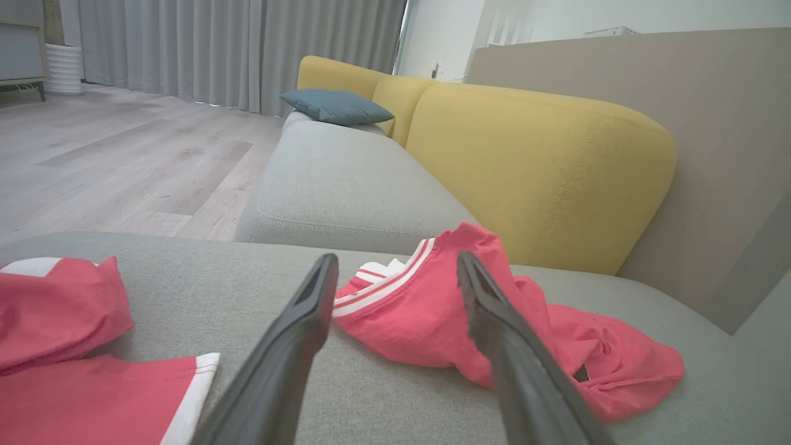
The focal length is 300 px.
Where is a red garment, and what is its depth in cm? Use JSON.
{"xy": [399, 303], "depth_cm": 26.8}
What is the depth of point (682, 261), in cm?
64.6
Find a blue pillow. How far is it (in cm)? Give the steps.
Location: (336, 107)
Edges: (287, 103), (389, 112)
Span in the image = sqrt((389 - 287)**2 + (112 - 103)**2) = 102 px
Physical span ~ 56.4 cm
Distance from the camera = focal length * physical span / span in the image = 300 * 56.4 / 102 = 165.9 cm
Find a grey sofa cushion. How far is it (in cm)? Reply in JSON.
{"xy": [347, 195], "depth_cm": 65.8}
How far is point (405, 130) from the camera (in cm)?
163.9
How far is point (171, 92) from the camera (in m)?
2.986
